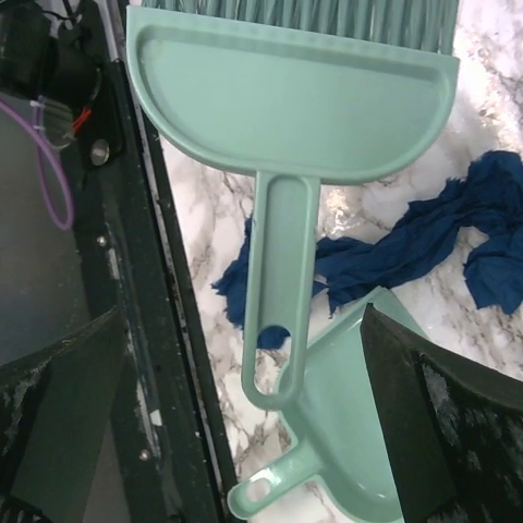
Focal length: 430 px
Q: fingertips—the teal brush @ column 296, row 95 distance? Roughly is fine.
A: 79 millimetres
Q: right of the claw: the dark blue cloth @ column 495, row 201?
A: yes
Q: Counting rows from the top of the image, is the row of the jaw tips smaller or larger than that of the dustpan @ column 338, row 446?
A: smaller
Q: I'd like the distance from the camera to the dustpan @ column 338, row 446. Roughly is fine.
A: 341 millimetres
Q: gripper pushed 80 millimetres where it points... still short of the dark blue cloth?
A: yes
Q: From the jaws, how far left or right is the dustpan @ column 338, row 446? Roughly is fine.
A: 69 millimetres right
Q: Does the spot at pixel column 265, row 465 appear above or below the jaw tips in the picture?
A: below
